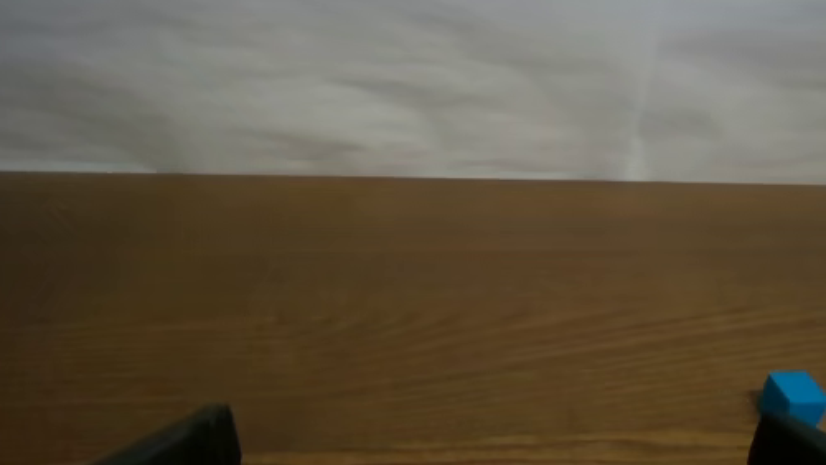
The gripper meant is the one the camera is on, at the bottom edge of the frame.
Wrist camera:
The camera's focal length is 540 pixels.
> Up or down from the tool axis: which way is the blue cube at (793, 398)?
For pointing at the blue cube at (793, 398), the required vertical shift in gripper coordinates is down.
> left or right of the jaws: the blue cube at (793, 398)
The blue cube at (793, 398) lies to the gripper's right.
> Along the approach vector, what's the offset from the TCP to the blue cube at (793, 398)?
Projected onto the approach axis, the distance from the fingertips to the blue cube at (793, 398) comes to 7.3 in.
